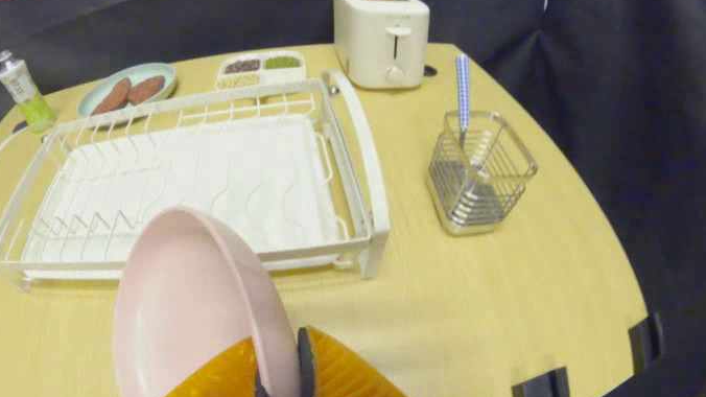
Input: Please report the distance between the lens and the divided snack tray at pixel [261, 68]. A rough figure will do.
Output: Roughly 22 inches.
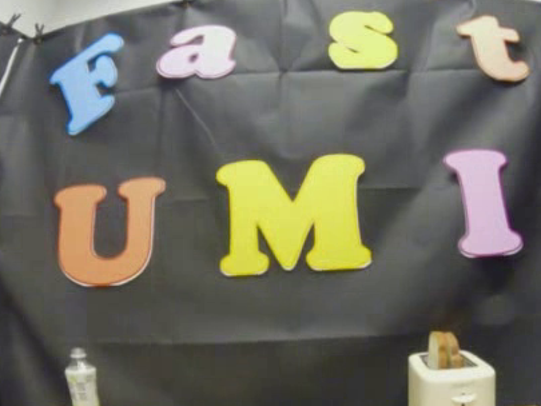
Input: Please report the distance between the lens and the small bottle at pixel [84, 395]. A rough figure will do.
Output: Roughly 26 inches.
